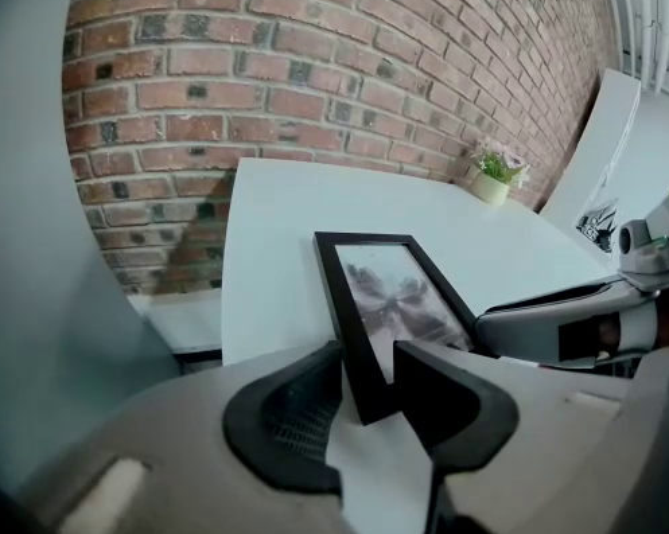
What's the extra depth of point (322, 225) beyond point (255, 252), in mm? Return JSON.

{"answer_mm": 50}

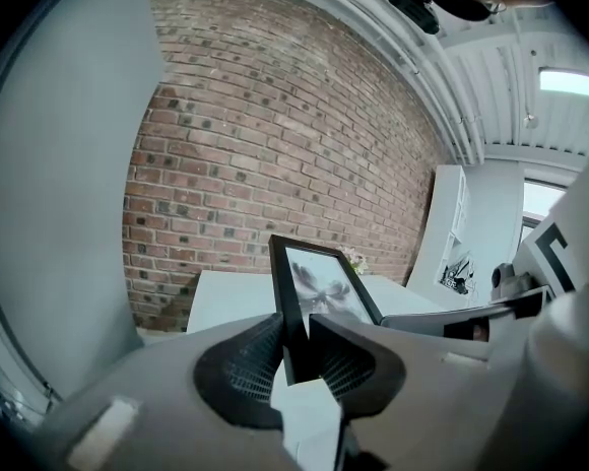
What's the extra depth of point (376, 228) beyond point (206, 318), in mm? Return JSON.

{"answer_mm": 651}

